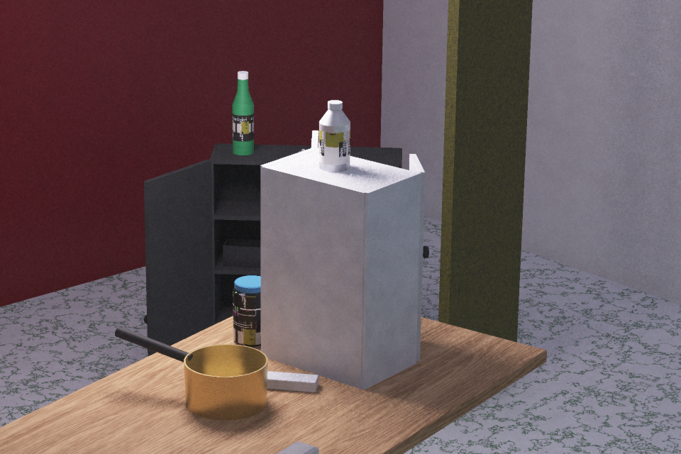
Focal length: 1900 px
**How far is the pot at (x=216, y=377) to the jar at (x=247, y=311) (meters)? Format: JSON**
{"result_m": 0.38}

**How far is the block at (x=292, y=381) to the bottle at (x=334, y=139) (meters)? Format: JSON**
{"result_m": 0.51}

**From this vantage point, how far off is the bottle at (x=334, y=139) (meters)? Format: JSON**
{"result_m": 3.91}

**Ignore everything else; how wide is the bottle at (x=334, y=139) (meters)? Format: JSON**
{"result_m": 0.06}

